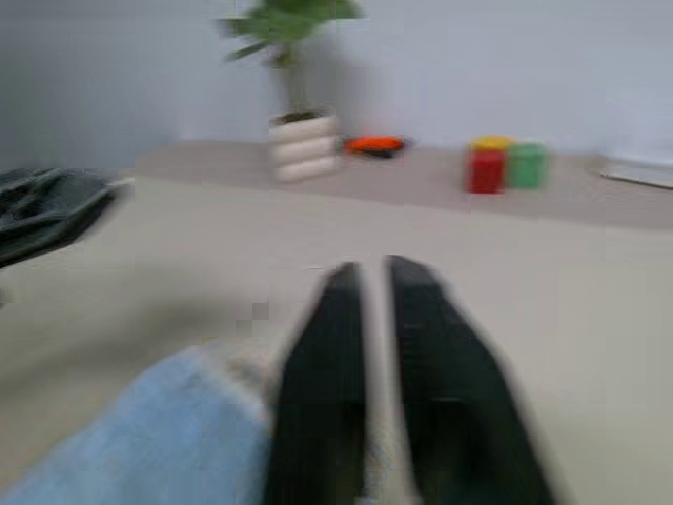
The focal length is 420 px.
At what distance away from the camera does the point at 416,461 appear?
68 mm

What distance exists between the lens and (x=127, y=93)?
2.781 ft

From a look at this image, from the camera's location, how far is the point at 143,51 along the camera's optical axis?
78.6 cm

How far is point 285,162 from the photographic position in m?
0.558

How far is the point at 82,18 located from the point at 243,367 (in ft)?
2.866

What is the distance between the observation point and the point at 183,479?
0.586ft

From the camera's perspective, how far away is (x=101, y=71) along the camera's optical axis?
2.791ft

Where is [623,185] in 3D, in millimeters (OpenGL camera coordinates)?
(314, 72, -442)

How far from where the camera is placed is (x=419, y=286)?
0.258 ft

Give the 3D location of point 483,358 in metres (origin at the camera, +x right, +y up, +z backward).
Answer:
(0.024, -0.017, -0.066)

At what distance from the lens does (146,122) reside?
0.864 m

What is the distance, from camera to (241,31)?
487 millimetres

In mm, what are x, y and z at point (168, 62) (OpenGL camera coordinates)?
(-306, 357, -773)
